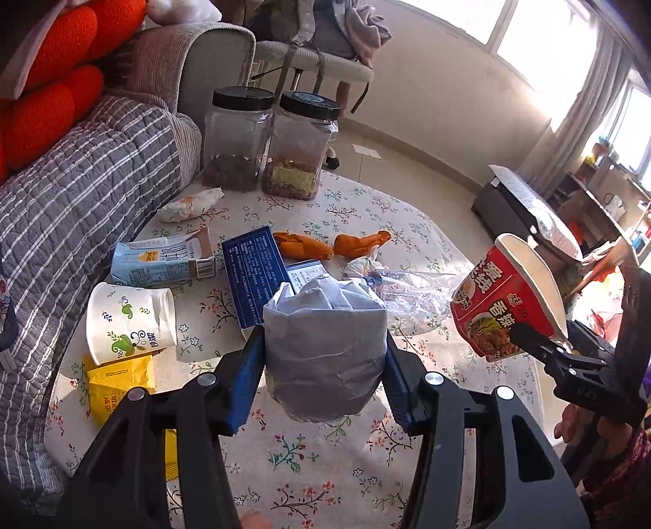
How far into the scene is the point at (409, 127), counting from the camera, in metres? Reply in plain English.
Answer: The point at (409, 127) appears at a camera distance of 1.506 m.
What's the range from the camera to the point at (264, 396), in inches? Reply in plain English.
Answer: The point at (264, 396) lies at roughly 8.1 in from the camera.
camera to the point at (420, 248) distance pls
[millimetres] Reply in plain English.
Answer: The distance from the camera to the point at (420, 248) is 424 mm.
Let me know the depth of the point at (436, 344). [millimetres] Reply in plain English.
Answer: The point at (436, 344) has a depth from the camera of 299 mm.
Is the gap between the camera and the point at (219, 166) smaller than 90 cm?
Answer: yep
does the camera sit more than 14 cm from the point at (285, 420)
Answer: yep
